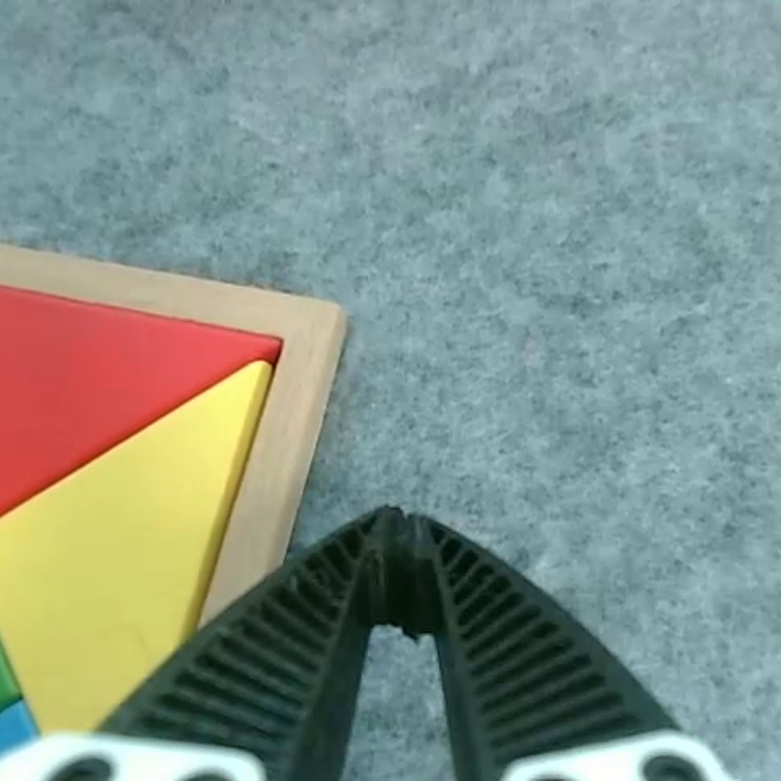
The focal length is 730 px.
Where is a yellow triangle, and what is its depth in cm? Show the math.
Pixel: (91, 573)
Endpoints: (100, 458), (197, 616)
Span in the image = sqrt((197 - 100)^2 + (616 - 458)^2) = 185 px
Real span: about 3.7 cm
Distance from the camera = focal length * real span / span in the image = 730 * 3.7 / 185 = 14.6 cm
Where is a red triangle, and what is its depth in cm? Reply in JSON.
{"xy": [39, 381], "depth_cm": 15.1}
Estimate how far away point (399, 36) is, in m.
0.178
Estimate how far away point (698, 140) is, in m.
0.164
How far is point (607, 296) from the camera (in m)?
0.156
